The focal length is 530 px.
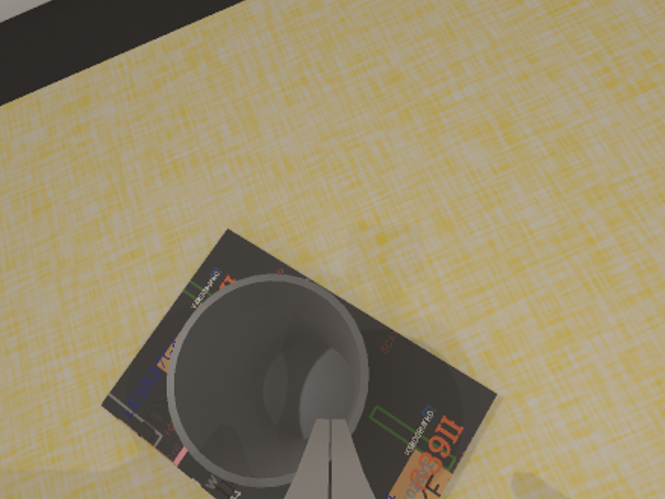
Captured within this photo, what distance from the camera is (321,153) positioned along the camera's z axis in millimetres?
342

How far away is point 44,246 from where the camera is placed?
353mm

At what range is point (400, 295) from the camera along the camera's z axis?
0.305 m

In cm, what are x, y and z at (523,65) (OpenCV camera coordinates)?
(12.2, -11.8, 33.9)

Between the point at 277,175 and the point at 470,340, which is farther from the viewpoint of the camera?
the point at 277,175

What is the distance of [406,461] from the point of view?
0.879 feet

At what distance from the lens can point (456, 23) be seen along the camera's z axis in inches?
14.08

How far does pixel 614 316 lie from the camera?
0.283m

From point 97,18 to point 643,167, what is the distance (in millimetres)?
1693

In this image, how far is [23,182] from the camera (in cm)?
37.2

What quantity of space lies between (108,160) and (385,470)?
0.881 feet

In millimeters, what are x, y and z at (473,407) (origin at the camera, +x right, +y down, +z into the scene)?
(72, 80, 271)

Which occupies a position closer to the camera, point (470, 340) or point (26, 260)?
point (470, 340)

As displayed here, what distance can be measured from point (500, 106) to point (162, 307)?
24.3 cm

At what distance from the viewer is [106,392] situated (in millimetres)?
314

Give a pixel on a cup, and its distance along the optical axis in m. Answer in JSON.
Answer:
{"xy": [264, 376], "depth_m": 0.288}

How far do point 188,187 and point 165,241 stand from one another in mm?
39

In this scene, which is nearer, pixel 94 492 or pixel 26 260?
pixel 94 492
